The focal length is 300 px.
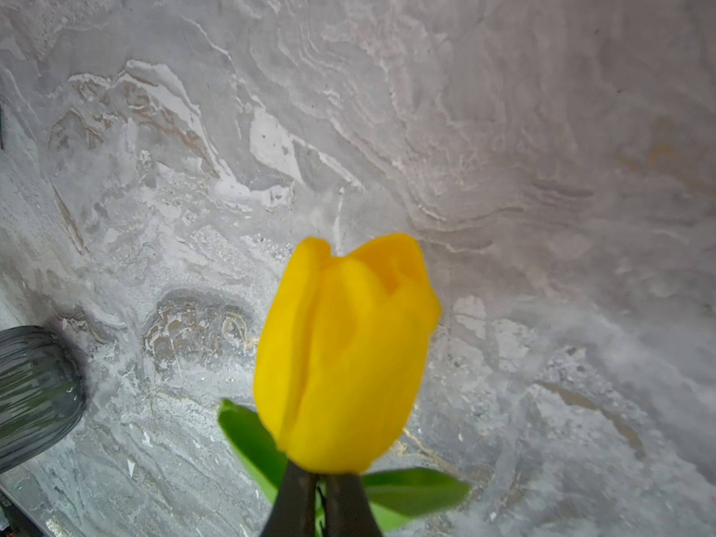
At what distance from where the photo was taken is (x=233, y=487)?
202mm

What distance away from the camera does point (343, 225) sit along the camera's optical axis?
134mm

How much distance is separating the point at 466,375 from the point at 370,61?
124 mm

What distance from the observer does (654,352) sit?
112 mm

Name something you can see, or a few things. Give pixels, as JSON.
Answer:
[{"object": "closed yellow tulip", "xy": [347, 357]}]

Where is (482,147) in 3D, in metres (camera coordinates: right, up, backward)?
(0.043, 0.040, -0.112)

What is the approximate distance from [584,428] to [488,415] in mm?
31

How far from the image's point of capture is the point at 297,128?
0.426 ft

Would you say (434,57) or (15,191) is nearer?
(434,57)

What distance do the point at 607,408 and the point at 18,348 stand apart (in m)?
0.368

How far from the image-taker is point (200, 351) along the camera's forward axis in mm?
182

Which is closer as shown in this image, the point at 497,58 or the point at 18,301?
the point at 497,58

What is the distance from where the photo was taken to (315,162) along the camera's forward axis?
0.131m

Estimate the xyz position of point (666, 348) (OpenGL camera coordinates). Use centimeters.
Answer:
(9.9, -2.4, -11.1)

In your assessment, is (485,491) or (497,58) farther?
(485,491)

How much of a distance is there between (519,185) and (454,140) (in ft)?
0.088

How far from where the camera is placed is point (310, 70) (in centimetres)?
12.3

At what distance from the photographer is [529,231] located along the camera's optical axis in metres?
0.114
